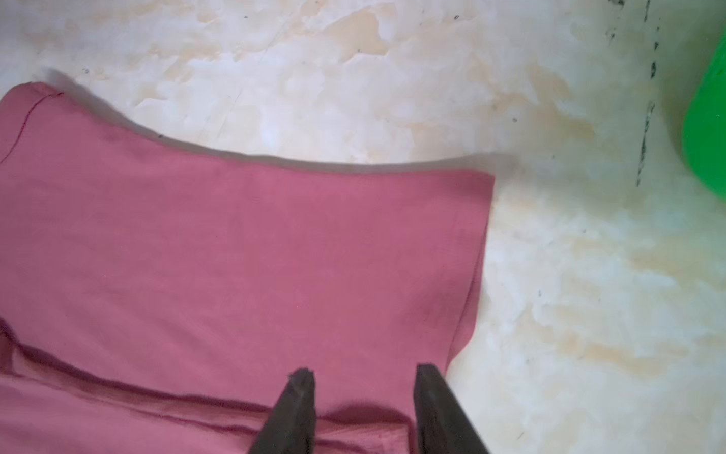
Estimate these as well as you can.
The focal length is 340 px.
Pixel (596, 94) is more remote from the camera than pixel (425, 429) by 0.09 m.
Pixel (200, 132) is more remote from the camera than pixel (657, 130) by 0.05 m.
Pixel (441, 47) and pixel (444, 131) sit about 0.05 m from each other.
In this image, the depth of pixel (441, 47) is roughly 0.19 m.
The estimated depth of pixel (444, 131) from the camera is 0.20 m.
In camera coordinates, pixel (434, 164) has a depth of 0.20 m.
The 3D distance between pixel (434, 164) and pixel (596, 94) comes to 0.09 m.
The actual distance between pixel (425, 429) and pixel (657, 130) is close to 0.19 m.
